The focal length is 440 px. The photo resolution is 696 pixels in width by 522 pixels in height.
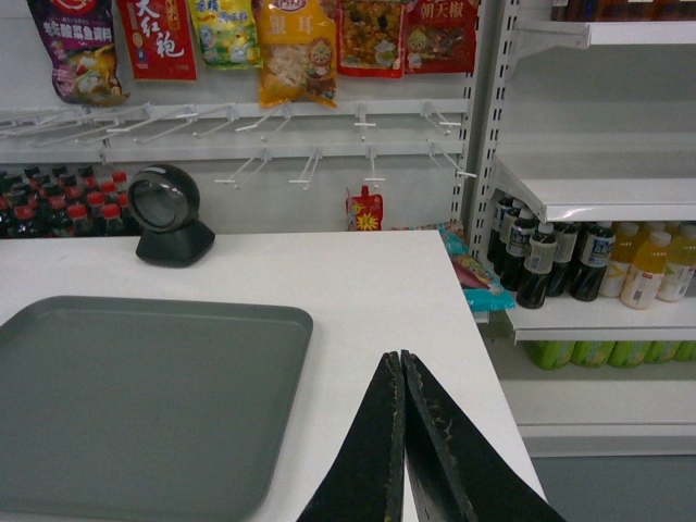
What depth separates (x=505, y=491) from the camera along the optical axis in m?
0.06

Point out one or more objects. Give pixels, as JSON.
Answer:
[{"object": "tray", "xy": [131, 401]}, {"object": "white shelf", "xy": [586, 197]}]

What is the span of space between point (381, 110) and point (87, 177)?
2.378 ft

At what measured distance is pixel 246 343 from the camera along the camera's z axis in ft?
1.55

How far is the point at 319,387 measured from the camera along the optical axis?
0.42 meters

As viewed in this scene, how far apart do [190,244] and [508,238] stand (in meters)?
0.73

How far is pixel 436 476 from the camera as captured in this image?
0.234 ft

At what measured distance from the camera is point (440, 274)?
59.2 centimetres

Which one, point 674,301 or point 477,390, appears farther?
point 674,301

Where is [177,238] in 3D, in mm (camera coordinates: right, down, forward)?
(-247, -42, 600)

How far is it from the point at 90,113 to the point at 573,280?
1.18 metres

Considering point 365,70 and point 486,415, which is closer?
point 486,415

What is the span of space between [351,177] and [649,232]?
2.274 feet

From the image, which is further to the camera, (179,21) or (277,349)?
(179,21)

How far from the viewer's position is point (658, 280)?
95.1 cm

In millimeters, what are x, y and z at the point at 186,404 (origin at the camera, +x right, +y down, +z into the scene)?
(-157, 126, 402)

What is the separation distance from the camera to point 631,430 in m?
1.06

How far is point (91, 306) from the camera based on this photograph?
52.2cm
